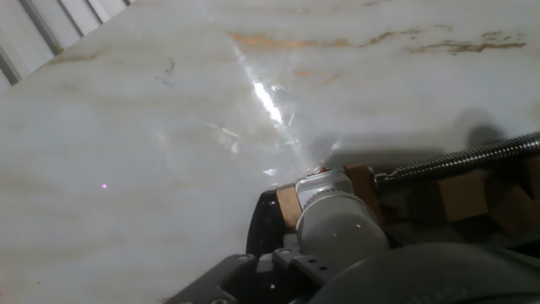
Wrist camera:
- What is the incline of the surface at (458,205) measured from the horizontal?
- 2 deg
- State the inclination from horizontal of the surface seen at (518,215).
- 5 deg
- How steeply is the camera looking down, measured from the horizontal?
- 86 deg
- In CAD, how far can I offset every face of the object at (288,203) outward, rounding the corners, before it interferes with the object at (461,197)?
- 0.10 m
